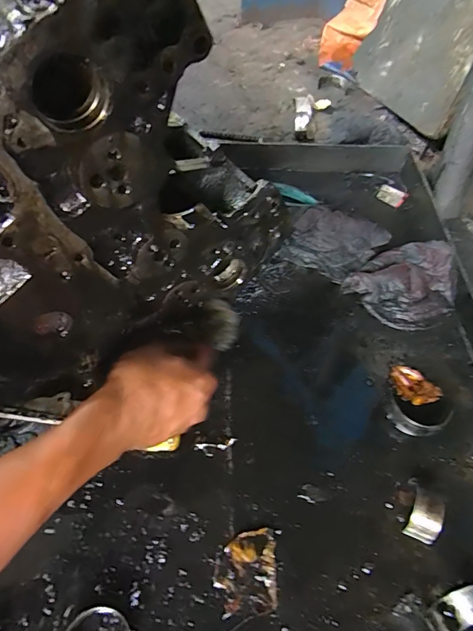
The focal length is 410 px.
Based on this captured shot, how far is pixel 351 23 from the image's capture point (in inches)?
43.43

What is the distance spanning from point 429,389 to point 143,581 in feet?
1.22

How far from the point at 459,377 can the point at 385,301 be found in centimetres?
13.3

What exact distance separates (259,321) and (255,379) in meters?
0.09

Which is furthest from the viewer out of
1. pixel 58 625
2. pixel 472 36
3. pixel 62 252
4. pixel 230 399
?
pixel 472 36

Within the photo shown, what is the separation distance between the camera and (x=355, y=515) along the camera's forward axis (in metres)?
0.41

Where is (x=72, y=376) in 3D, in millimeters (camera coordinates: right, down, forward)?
(-161, 60, 406)

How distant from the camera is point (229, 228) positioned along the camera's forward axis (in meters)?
0.39

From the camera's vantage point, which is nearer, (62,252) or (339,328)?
(62,252)

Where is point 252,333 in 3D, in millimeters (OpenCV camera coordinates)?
(21, 23, 541)

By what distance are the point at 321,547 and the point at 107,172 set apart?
0.38 meters

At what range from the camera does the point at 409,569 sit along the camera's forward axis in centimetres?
38.7

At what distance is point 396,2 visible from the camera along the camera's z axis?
89.5 centimetres

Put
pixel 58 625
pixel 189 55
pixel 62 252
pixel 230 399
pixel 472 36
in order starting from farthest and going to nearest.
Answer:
1. pixel 472 36
2. pixel 230 399
3. pixel 58 625
4. pixel 62 252
5. pixel 189 55

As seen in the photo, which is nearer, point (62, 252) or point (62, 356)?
point (62, 252)

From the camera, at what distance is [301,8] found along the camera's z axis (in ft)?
4.08

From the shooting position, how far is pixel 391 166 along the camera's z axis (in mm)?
745

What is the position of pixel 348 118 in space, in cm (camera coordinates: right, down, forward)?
(22.9, -40.3, 84.6)

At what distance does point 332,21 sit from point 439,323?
3.239 ft

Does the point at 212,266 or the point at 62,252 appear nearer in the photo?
the point at 62,252

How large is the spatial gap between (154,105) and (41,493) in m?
0.24

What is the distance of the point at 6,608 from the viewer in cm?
35.6

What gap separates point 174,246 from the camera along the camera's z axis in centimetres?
36.0
